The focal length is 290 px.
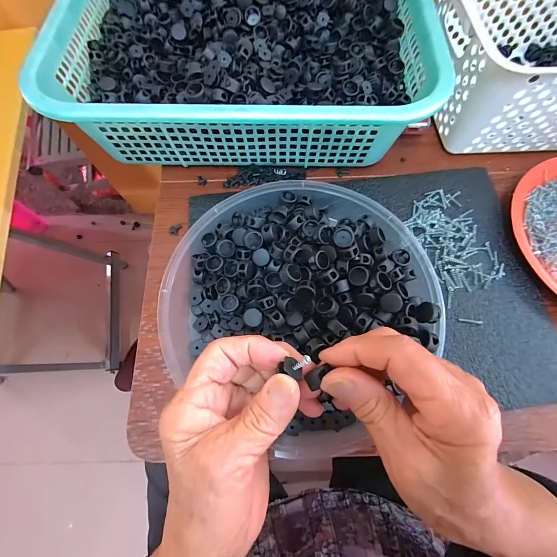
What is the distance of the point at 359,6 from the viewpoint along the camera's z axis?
345 mm

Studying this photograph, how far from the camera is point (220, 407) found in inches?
6.57

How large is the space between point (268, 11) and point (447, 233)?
0.994 ft

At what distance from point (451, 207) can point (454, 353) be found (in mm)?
154

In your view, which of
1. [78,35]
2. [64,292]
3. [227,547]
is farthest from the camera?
[64,292]

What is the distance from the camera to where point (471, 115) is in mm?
306

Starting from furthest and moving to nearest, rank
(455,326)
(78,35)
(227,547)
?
(78,35) > (455,326) > (227,547)

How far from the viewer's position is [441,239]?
0.30 metres

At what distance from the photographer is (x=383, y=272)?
248mm

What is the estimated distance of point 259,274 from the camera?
0.869 ft

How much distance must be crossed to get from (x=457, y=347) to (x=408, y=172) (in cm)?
20.7

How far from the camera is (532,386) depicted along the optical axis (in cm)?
25.7

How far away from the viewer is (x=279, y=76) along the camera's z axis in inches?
11.79

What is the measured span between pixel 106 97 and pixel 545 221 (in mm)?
475

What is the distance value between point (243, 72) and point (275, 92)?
34mm

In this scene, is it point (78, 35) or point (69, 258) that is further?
point (69, 258)

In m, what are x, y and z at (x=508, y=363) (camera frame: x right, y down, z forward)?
(0.206, 0.076, 0.264)

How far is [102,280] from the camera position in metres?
0.88

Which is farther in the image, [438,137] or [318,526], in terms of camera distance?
[438,137]

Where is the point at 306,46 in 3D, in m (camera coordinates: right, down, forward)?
(0.031, -0.262, 0.333)

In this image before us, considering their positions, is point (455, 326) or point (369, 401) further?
point (455, 326)

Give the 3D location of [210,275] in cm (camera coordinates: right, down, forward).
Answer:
(-6.5, -0.3, 28.3)

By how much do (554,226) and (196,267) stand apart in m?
0.37
